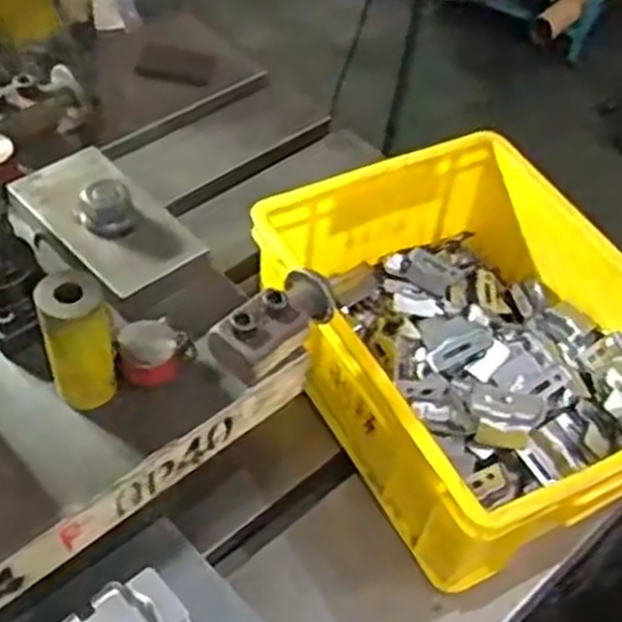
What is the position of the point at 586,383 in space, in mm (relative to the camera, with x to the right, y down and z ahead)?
(222, 59, 685)

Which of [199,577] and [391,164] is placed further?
[391,164]

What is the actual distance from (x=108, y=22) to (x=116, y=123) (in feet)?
3.781

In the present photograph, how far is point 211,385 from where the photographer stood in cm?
59.8

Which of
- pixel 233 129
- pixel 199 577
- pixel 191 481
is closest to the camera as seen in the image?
pixel 199 577

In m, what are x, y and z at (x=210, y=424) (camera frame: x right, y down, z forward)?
(-0.070, 0.080, 0.589)

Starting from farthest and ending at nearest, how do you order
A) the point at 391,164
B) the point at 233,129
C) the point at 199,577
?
the point at 233,129 > the point at 391,164 > the point at 199,577

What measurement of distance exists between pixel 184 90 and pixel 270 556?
607 mm

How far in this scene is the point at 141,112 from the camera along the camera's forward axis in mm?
1048

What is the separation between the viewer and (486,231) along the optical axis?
0.863 m

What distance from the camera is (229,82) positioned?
1047mm

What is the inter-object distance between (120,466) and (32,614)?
171 millimetres

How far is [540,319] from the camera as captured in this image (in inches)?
30.27

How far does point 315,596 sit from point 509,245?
0.404m

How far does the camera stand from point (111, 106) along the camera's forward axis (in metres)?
1.056

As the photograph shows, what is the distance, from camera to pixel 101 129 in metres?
1.026

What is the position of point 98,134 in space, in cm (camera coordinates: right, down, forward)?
(-25.0, -20.6, 101.7)

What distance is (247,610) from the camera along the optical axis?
0.615 metres

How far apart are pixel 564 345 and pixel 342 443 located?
21.6cm

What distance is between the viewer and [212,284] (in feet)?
2.165

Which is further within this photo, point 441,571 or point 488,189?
point 488,189

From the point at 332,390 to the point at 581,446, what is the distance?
205 millimetres

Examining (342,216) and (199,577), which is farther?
(342,216)
